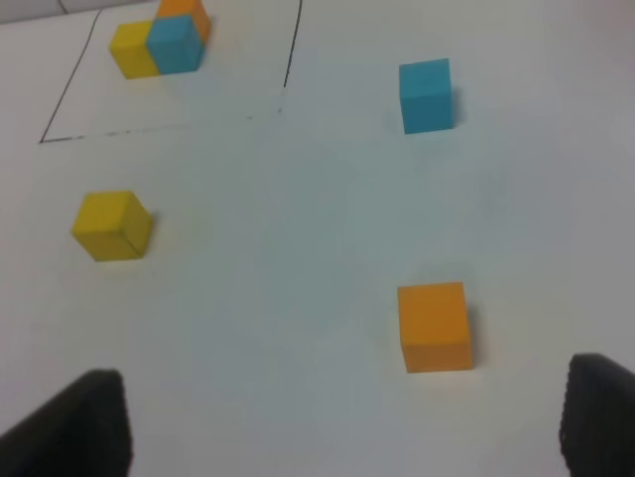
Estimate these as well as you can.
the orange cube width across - 4.0 cm
